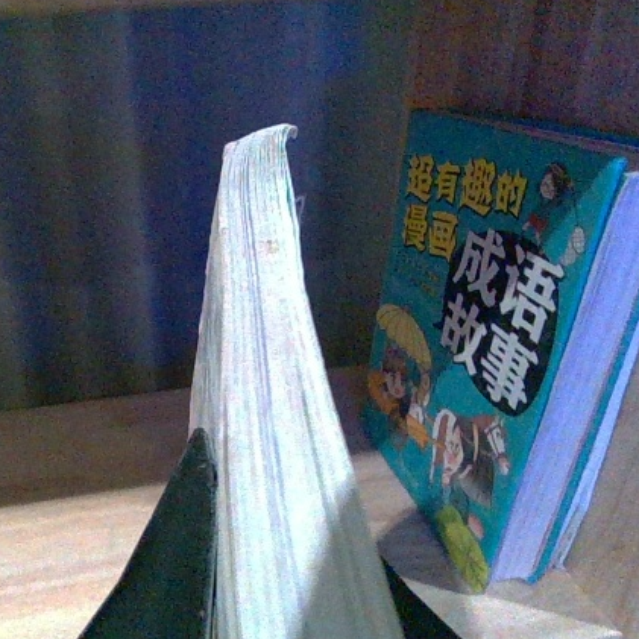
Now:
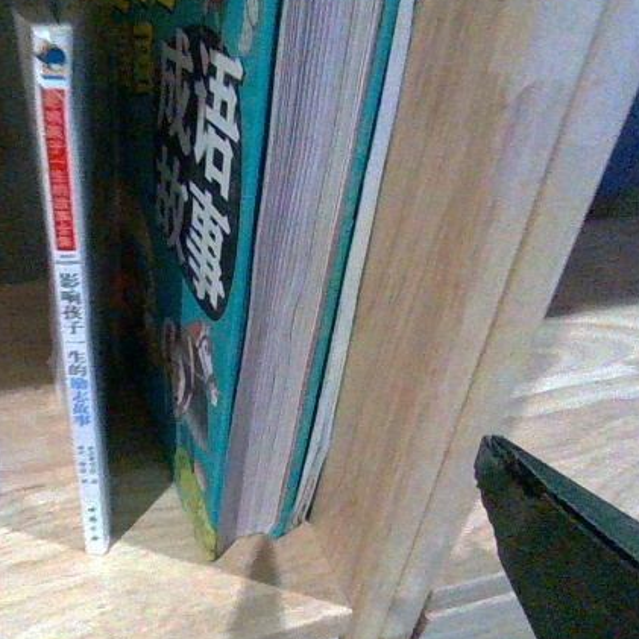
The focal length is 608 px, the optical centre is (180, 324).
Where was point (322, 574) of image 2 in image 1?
[587, 606]
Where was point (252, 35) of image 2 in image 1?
[576, 257]
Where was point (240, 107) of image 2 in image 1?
[559, 292]
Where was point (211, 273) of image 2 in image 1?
[512, 385]
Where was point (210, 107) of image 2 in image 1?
[523, 284]
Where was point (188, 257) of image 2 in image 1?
[483, 371]
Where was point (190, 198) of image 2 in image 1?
[490, 334]
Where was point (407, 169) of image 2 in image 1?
out of view
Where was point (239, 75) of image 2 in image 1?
[559, 274]
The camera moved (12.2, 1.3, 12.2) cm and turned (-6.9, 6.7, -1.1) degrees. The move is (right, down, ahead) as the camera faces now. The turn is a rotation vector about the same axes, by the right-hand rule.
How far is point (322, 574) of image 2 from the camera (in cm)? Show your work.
Match in image 1: (587, 606)
Lens distortion: small
With the camera's turn undone = (587, 606) rotated by (6.9, -6.7, 1.1) degrees = (472, 513)
Parallax in x = 472 - 322 = 150 px
Pixels from centre = 472 - 180 = 292 px
Depth = (focal length · move right - pixels from centre · move ahead) / parallax = (608 · 12.2 - 292 · 12.2) / 150 = (7417.6 - 3562.4) / 150 = 3855.2 / 150 = 25.7 cm
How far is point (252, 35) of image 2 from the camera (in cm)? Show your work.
Match in image 1: (576, 257)
Lens distortion: small
With the camera's turn undone = (576, 257) rotated by (6.9, -6.7, 1.1) degrees = (490, 195)
Parallax in x = 490 - 252 = 238 px
Pixels from centre = 490 - 180 = 310 px
Depth = (focal length · move right - pixels from centre · move ahead) / parallax = (608 · 12.2 - 310 · 12.2) / 238 = (7417.6 - 3782) / 238 = 3635.6 / 238 = 15.3 cm
